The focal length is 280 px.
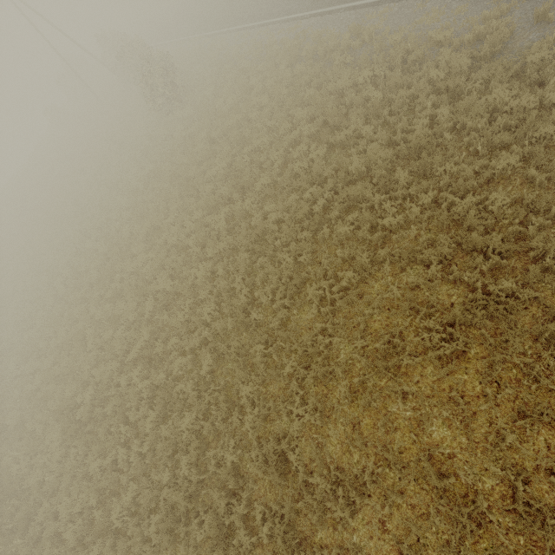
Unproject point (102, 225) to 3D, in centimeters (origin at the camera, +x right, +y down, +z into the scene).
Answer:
(-1071, -316, 1702)

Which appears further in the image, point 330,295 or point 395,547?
point 330,295

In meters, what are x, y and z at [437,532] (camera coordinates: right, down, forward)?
(2.87, 4.57, 4.98)

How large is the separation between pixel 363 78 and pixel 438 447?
1254cm

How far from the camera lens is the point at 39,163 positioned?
32.2 m

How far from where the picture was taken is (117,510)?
7.96 m

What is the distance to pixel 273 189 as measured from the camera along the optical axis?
1072 centimetres

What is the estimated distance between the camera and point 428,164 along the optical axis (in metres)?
7.85

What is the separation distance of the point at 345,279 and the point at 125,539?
9.32m

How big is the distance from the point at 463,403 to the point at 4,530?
15.0 meters

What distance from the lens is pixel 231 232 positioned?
11.2 metres

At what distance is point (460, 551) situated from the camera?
4758 millimetres

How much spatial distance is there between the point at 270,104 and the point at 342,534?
15668 millimetres

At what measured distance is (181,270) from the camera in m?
11.6

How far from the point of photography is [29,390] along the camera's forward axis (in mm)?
12750

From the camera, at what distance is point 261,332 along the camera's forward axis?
8.04 m

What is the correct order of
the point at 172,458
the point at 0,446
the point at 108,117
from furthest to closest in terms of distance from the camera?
the point at 108,117
the point at 0,446
the point at 172,458

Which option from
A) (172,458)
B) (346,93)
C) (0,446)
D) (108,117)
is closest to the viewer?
(172,458)

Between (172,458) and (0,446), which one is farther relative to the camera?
(0,446)

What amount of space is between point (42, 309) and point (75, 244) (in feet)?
14.0

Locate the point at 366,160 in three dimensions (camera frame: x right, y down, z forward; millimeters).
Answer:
(2848, -3737, 8891)

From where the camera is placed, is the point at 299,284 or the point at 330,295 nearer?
the point at 330,295
